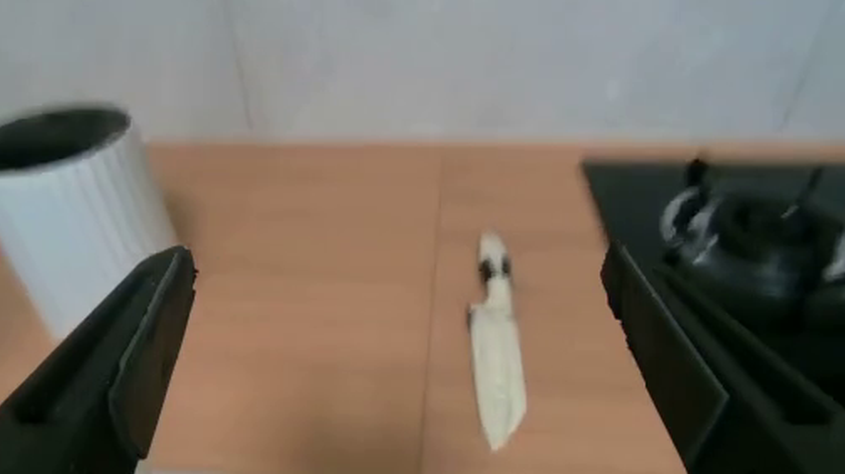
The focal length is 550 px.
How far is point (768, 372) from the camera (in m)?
0.083
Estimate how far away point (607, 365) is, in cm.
49.3
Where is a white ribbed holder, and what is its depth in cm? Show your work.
Pixel: (52, 170)
Endpoints: (2, 247), (145, 164)
Size in the image = sqrt((145 - 2)**2 + (247 - 164)**2) = 165 px
Physical size ~ 13.3 cm
Distance from the camera = focal length * physical size / size in the image = 550 * 13.3 / 165 = 44.3 cm
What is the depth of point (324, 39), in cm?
79.3
